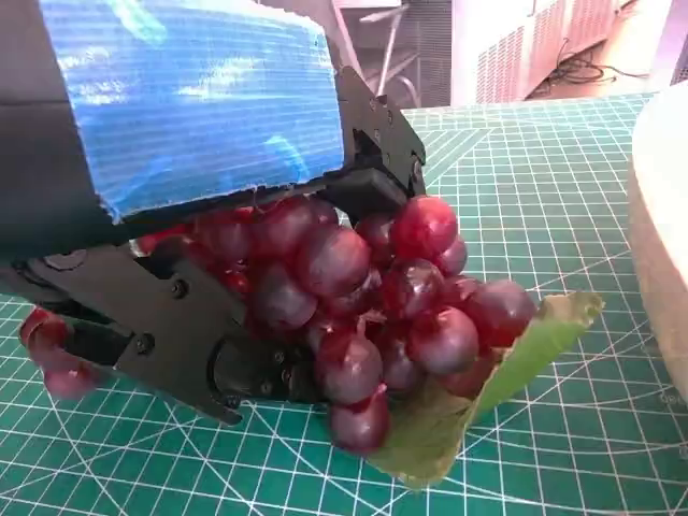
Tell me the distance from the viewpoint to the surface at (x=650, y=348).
Its depth is about 5.4 inches.
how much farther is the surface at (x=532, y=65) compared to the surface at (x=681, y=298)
About 76.6 inches further away.
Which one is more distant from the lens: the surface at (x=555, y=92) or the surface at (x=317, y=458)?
The surface at (x=555, y=92) is farther.
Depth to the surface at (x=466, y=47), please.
It's 59.2 inches away.
